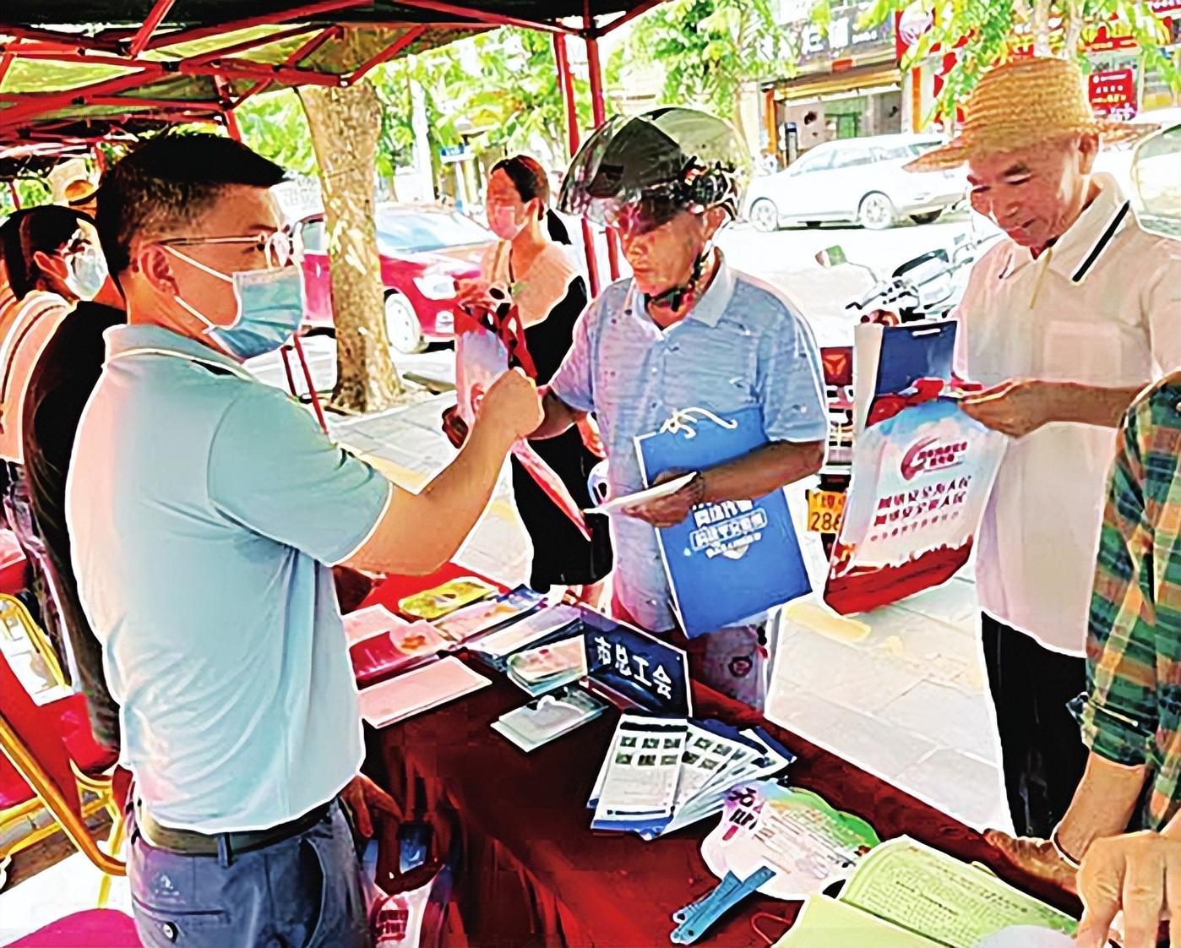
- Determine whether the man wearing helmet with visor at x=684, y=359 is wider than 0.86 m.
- No.
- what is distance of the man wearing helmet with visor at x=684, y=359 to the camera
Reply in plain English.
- The camera sees the man wearing helmet with visor at x=684, y=359 at a depth of 2.8 m.
